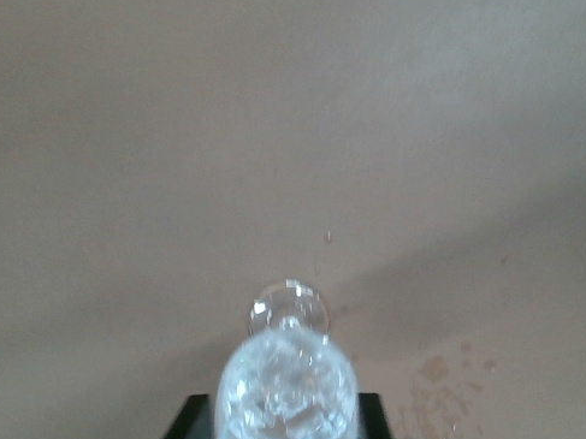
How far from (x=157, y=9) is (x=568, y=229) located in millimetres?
381

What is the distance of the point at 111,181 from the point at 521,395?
1.310 ft

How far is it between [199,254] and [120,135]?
11.3cm

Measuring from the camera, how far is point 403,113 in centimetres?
37.9

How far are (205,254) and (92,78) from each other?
164mm

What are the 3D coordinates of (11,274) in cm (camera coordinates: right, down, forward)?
(-23.3, 4.6, 39.2)

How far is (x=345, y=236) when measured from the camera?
388 mm

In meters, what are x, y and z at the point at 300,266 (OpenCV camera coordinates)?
(0.006, 0.040, 0.390)

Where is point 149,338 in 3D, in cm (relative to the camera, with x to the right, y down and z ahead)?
(-12.1, 10.2, 39.5)

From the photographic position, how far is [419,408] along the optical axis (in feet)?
1.311

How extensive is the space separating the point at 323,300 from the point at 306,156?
12.0cm

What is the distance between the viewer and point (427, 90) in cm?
37.8

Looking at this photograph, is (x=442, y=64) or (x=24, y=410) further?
(x=24, y=410)

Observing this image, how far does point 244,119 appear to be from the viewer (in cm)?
38.1

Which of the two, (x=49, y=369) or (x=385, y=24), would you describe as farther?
(x=49, y=369)

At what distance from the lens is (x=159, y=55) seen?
377 millimetres

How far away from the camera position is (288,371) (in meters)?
0.192

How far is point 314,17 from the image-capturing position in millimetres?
374

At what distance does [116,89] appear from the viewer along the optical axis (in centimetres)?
38.0

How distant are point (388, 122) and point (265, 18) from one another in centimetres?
12.6
